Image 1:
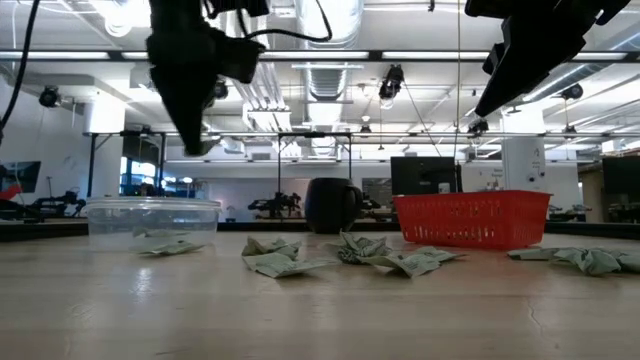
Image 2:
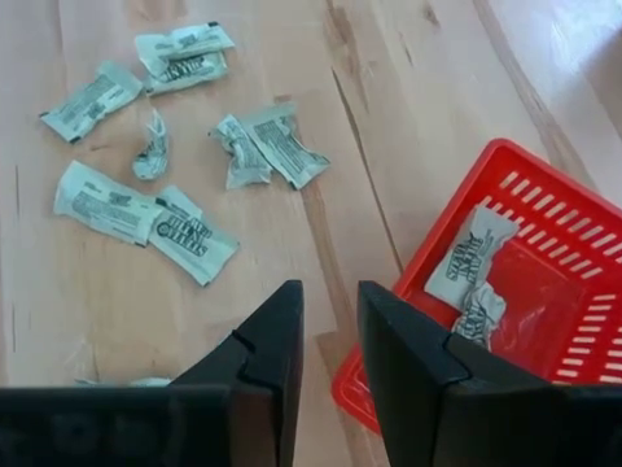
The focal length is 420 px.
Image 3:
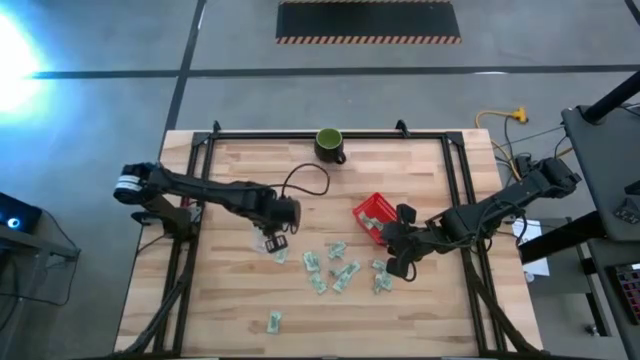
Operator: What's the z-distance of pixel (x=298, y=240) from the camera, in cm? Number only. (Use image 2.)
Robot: 24.9
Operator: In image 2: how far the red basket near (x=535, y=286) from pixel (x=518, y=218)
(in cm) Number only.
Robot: 4.2
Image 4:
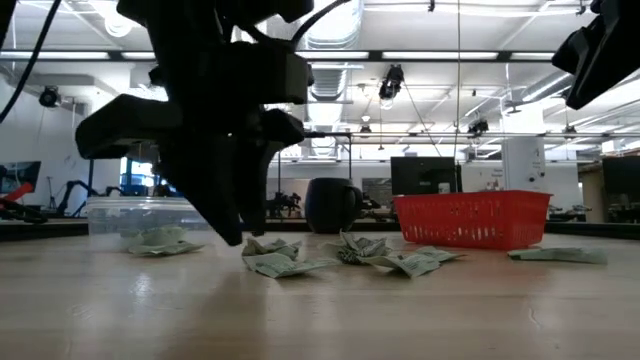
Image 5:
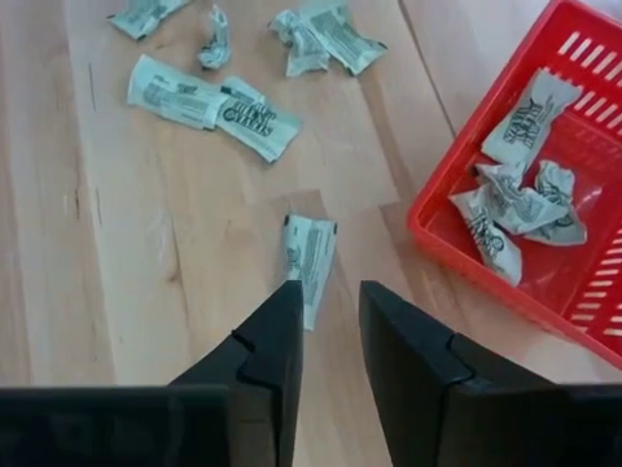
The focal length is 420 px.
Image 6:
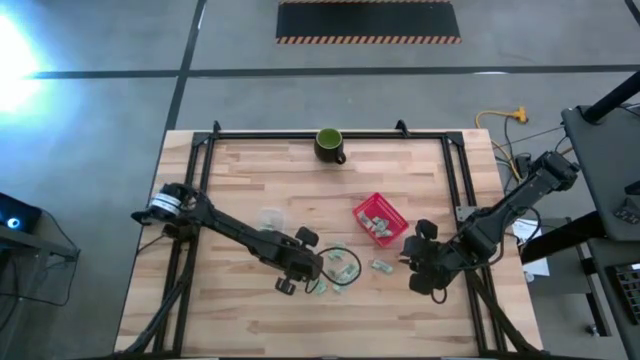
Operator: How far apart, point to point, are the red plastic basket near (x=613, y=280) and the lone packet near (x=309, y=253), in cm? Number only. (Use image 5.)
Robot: 15.6
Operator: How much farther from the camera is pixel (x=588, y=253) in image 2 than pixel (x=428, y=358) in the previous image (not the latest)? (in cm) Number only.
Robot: 16.1
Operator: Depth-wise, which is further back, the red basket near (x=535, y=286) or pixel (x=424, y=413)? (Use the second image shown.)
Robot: red basket near (x=535, y=286)
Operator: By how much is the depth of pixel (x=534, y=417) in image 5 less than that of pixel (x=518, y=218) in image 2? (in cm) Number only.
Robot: 19.4
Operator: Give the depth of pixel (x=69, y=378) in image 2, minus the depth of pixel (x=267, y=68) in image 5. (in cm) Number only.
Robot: -5.1
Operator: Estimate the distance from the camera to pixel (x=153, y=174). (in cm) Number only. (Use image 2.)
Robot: 24.7
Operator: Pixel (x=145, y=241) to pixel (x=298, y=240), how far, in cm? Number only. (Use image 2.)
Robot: 8.8
